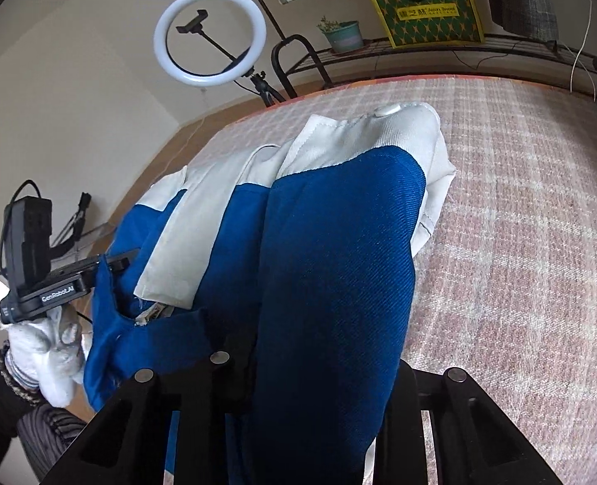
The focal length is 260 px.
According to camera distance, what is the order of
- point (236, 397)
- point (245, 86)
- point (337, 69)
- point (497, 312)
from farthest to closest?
point (245, 86) > point (337, 69) > point (497, 312) > point (236, 397)

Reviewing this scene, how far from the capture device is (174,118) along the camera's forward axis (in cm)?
226.9

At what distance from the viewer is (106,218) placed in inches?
75.09

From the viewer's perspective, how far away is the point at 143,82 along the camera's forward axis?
1.863m

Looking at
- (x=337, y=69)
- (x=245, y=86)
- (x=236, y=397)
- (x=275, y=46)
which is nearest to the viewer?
(x=236, y=397)

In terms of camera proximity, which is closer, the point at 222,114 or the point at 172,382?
the point at 172,382

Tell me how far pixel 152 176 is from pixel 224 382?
2199mm

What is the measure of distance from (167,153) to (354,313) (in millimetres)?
2413

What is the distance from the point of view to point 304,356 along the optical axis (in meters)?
0.068

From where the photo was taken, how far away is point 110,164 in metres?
1.845

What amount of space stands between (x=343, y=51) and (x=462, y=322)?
1.010m

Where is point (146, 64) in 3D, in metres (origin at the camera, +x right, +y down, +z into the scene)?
(-1.434, -1.682, 1.635)

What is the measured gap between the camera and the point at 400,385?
0.207ft

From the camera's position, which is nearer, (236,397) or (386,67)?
(236,397)

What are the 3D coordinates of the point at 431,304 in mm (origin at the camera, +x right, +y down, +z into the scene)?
(88, 40, 148)

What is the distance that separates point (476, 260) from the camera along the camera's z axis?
0.477 ft

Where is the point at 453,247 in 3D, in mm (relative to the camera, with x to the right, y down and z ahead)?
(112, 3, 159)

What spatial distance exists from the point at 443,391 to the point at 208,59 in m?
2.143

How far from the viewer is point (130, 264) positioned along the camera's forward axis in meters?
0.209

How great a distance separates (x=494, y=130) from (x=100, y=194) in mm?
2648

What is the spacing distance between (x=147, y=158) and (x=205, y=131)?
0.891m

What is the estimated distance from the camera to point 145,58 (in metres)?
1.572
